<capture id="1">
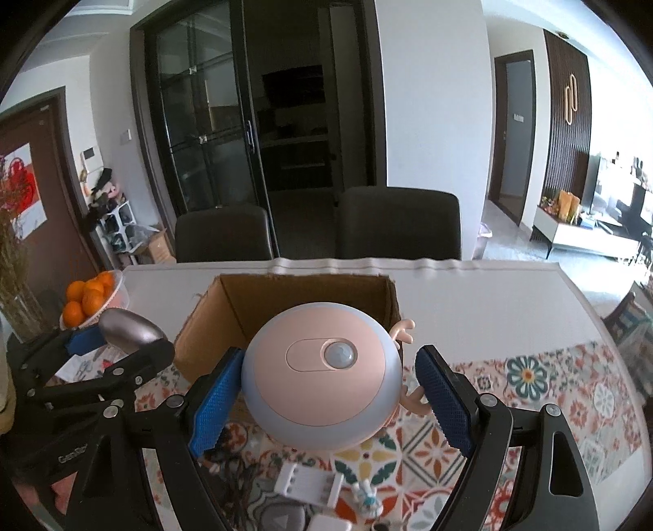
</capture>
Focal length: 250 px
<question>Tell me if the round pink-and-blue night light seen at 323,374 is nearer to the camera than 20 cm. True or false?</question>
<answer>true</answer>
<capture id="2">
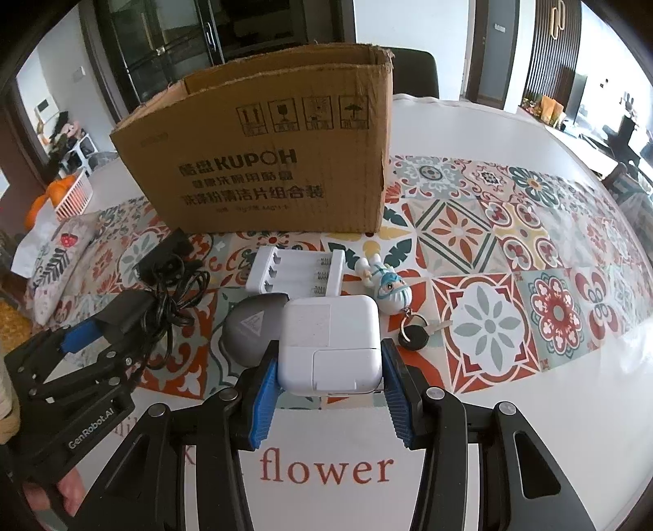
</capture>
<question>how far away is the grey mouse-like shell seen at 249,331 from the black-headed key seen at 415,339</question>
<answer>11.6 cm</answer>
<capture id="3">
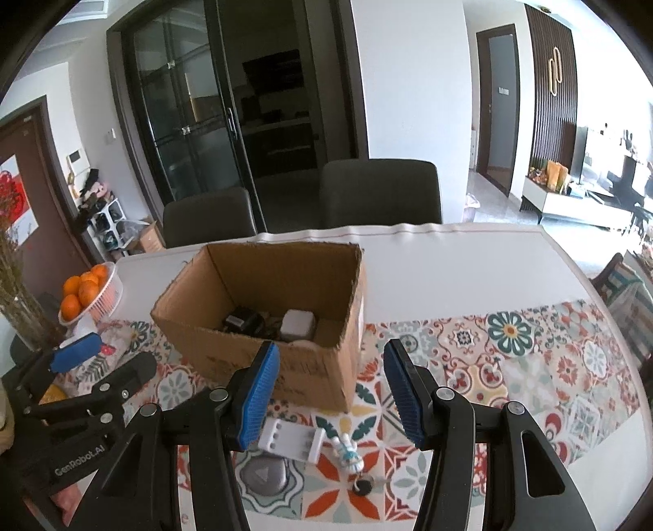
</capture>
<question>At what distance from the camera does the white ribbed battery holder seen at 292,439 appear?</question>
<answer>26.3 cm</answer>
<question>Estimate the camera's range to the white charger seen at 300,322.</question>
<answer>36.8 cm</answer>
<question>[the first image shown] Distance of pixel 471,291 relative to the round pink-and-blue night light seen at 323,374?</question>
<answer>49.6 cm</answer>
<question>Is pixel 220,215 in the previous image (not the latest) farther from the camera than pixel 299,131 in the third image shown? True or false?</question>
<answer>false</answer>
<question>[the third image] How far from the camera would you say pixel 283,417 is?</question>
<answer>29.4 cm</answer>
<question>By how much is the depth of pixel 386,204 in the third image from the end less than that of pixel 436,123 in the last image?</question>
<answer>36.7 cm</answer>
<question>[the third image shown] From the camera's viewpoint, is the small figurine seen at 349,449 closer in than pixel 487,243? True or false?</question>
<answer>true</answer>
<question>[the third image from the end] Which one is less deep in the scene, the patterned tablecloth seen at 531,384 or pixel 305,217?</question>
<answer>the patterned tablecloth seen at 531,384</answer>
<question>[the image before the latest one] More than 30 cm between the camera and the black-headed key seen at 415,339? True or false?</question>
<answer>false</answer>
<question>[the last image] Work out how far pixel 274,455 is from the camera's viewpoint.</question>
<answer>25.3 cm</answer>
